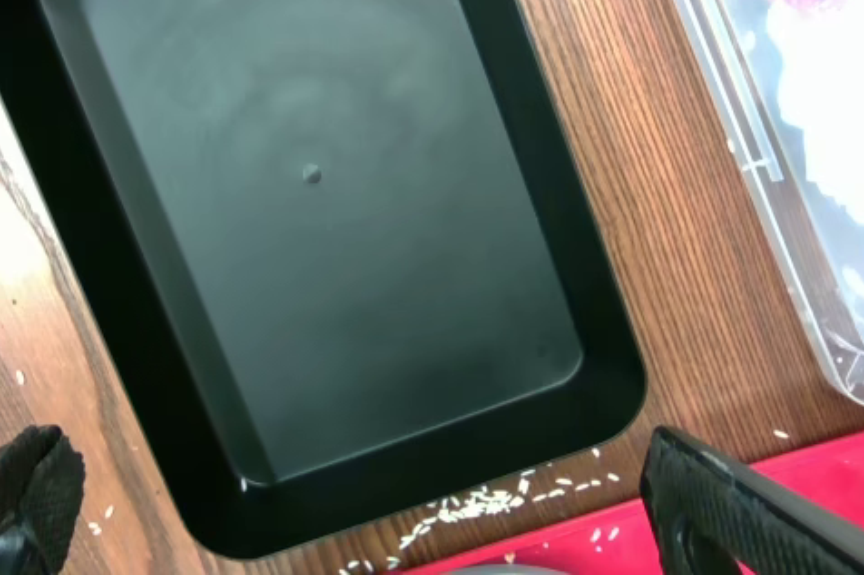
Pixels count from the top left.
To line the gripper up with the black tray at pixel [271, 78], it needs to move 1.5 in left.
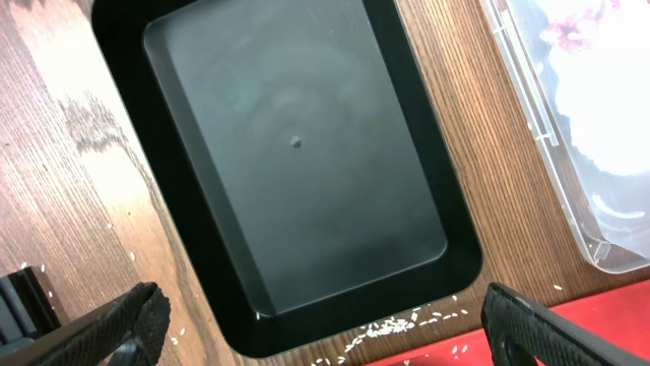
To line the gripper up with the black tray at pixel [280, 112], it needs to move 1.3 in left.
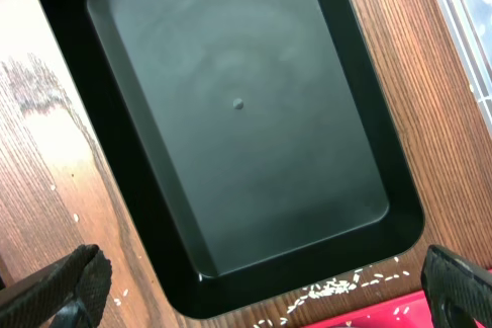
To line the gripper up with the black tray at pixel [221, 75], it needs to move 1.3 in left.
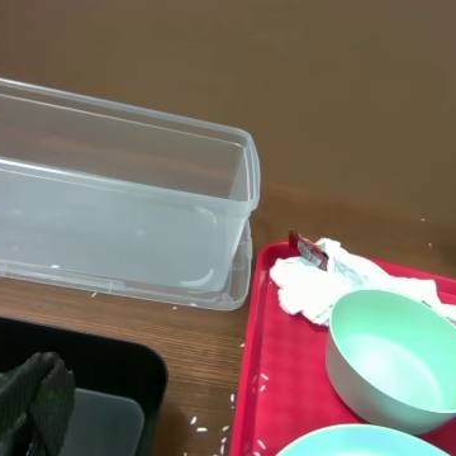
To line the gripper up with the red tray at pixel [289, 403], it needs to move 0.6 in right.
